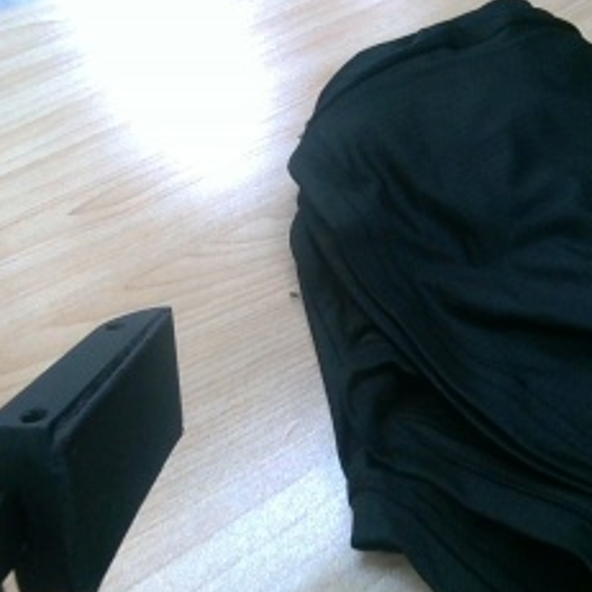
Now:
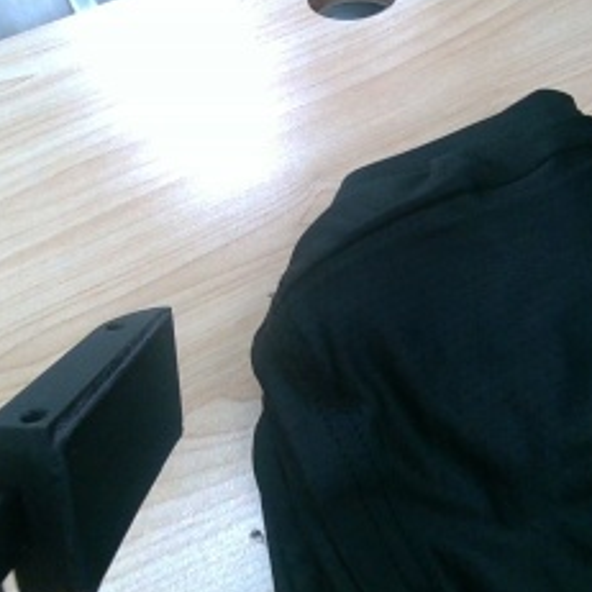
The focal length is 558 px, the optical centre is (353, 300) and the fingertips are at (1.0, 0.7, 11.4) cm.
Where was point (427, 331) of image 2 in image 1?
[416, 136]
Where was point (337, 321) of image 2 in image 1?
[350, 131]
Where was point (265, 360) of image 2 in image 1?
[299, 164]
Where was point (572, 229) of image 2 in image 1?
[521, 72]
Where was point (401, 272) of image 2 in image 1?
[397, 98]
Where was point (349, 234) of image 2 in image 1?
[359, 75]
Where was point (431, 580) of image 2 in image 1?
[421, 299]
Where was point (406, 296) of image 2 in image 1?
[401, 113]
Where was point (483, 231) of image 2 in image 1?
[455, 72]
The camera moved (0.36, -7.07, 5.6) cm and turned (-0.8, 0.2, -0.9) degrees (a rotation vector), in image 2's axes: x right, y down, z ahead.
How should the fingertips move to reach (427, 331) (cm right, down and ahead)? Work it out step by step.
Same point in image 1: (416, 136)
Lens distortion: small
Corrected for the turn = (416, 136) rotated by (0.8, -0.2, 0.9) degrees = (417, 129)
Parallax in y = 129 − 331 = -202 px
Pixels from centre = 129 − 300 = -171 px
Depth = (focal length × move down − pixels from centre × move ahead) ÷ parallax = (558 × (-7.07) − (-171) × 5.6) ÷ (-202) = (-3945.06 − (-957.6)) ÷ (-202) = -2987.46 ÷ (-202) = 14.8 cm
Right of the camera = (x − centre x) × depth ÷ focal length = (427 − 353) × 14.8 ÷ 558 = 2.0 cm
Down from the camera = (y − centre y) × depth ÷ focal length = (331 − 300) × 14.8 ÷ 558 = 0.8 cm
Offset = (right, down, depth) − fingertips = (2.0, 0.8, 14.8) − (1.0, 0.7, 11.4) = (1.0, 0.1, 3.4) cm
Would the fingertips close on that exact spot? no
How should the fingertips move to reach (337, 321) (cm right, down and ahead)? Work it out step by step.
Same point in image 1: (350, 131)
Lens distortion: small
Corrected for the turn = (350, 131) rotated by (0.8, -0.2, 0.9) degrees = (351, 122)
Parallax in y = 122 − 321 = -199 px
Pixels from centre = 122 − 300 = -178 px
Depth = (focal length × move down − pixels from centre × move ahead) ÷ parallax = (558 × (-7.07) − (-178) × 5.6) ÷ (-199) = (-3945.06 − (-996.8)) ÷ (-199) = -2948.26 ÷ (-199) = 14.8 cm
Right of the camera = (x − centre x) × depth ÷ focal length = (337 − 353) × 14.8 ÷ 558 = -0.4 cm
Down from the camera = (y − centre y) × depth ÷ focal length = (321 − 300) × 14.8 ÷ 558 = 0.6 cm
Offset = (right, down, depth) − fingertips = (-0.4, 0.6, 14.8) − (1.0, 0.7, 11.4) = (-1.4, -0.1, 3.4) cm
Would the fingertips close on that exact spot? no
